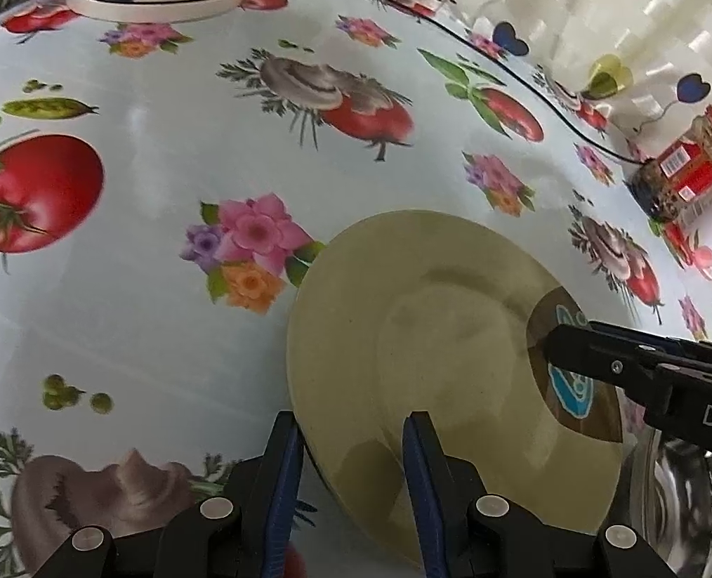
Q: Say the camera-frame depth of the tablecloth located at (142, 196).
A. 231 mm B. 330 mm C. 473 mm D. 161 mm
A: D. 161 mm
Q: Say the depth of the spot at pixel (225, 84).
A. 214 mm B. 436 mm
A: A. 214 mm
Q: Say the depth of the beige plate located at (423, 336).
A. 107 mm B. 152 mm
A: B. 152 mm
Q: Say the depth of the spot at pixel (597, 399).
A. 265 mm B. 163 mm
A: B. 163 mm
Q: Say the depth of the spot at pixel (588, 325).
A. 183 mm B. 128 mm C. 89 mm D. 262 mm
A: A. 183 mm
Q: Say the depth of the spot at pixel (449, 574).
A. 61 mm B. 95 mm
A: A. 61 mm
